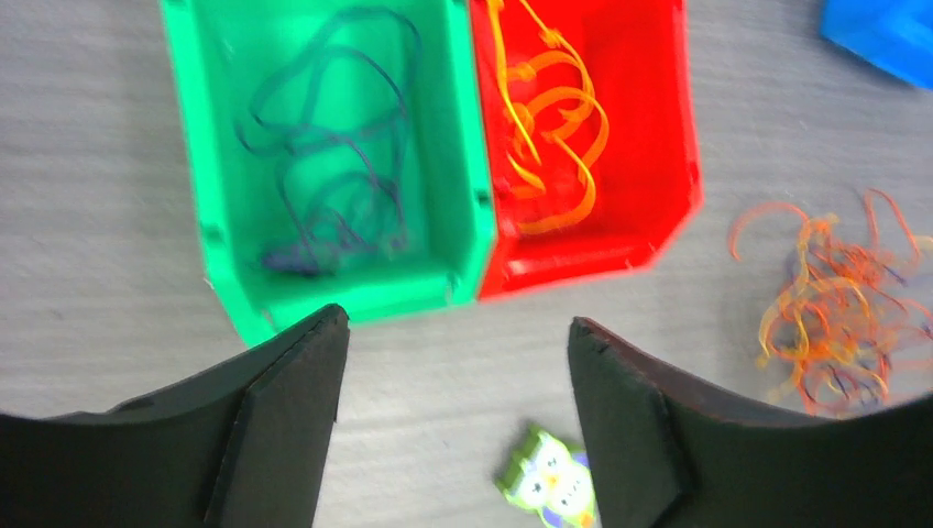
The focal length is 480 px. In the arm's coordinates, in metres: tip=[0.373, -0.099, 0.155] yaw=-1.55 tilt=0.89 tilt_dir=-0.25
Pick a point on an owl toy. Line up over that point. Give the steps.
Owl toy: pixel (546, 483)
Spot straight below the gripper: (399, 297)
Offset right in the picture: about 0.100 m
Offset up in the picture: about -0.125 m
Picture right, in the arm's axes = (cos(yaw), sin(yaw)) = (cos(-1.55), sin(-1.55)) = (0.021, -1.000)
Picture up, in the arm's axes = (-sin(yaw), cos(yaw)) = (1.000, 0.021)
Move = offset right * picture right + offset up * picture up = 0.100 * (0.021, -1.000) + (-0.125) * (1.000, 0.021) = (-0.123, -0.103) m
New position = tip + move = (0.373, -0.099) + (-0.123, -0.103) = (0.250, -0.202) m
Length of the move = sqrt((-0.123)^2 + (-0.103)^2) = 0.160 m
Lined up before moving (within 0.02 m)? 0.160 >= 0.02, so no
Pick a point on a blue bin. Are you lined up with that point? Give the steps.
Blue bin: pixel (882, 28)
Spot straight below the gripper: (399, 297)
Offset right in the picture: about 0.337 m
Offset up in the picture: about 0.180 m
Picture right, in the arm's axes = (cos(yaw), sin(yaw)) = (cos(-1.55), sin(-1.55)) = (0.021, -1.000)
Picture up, in the arm's axes = (-sin(yaw), cos(yaw)) = (1.000, 0.021)
Move = offset right * picture right + offset up * picture up = 0.337 * (0.021, -1.000) + 0.180 * (1.000, 0.021) = (0.187, -0.333) m
New position = tip + move = (0.373, -0.099) + (0.187, -0.333) = (0.560, -0.432) m
Length of the move = sqrt(0.187^2 + (-0.333)^2) = 0.382 m
Lined up (within 0.02 m)? 0.382 >= 0.02, so no
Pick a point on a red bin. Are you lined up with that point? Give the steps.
Red bin: pixel (626, 35)
Spot straight below the gripper: (399, 297)
Offset right in the picture: about 0.131 m
Offset up in the picture: about 0.148 m
Picture right, in the arm's axes = (cos(yaw), sin(yaw)) = (cos(-1.55), sin(-1.55)) = (0.021, -1.000)
Picture up, in the arm's axes = (-sin(yaw), cos(yaw)) = (1.000, 0.021)
Move = offset right * picture right + offset up * picture up = 0.131 * (0.021, -1.000) + 0.148 * (1.000, 0.021) = (0.151, -0.128) m
New position = tip + move = (0.373, -0.099) + (0.151, -0.128) = (0.524, -0.227) m
Length of the move = sqrt(0.151^2 + (-0.128)^2) = 0.198 m
Lined up (within 0.02 m)? 0.198 >= 0.02, so no
